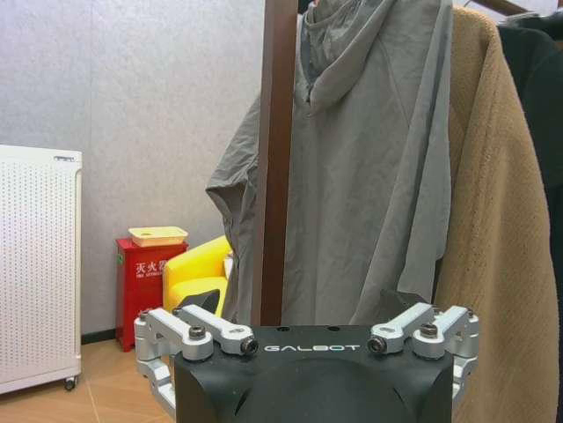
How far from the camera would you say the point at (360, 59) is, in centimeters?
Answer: about 42.9 cm
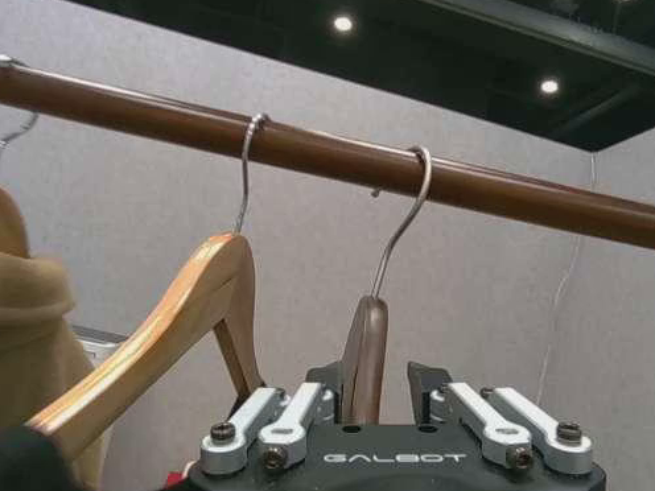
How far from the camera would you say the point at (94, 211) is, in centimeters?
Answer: about 105.0 cm
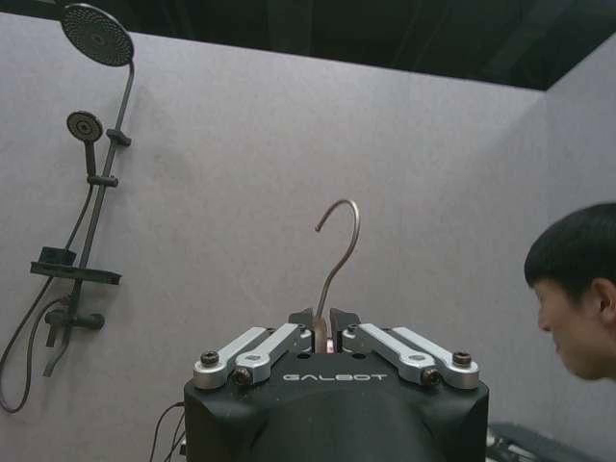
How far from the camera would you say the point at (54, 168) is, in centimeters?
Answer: about 150.4 cm
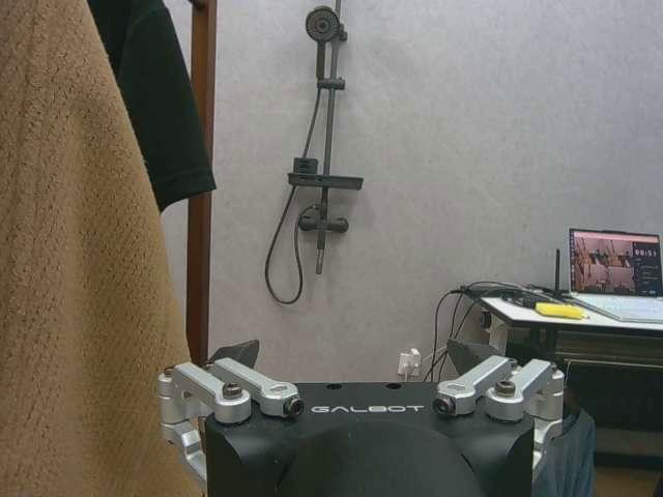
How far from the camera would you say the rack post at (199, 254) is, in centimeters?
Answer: about 86.1 cm
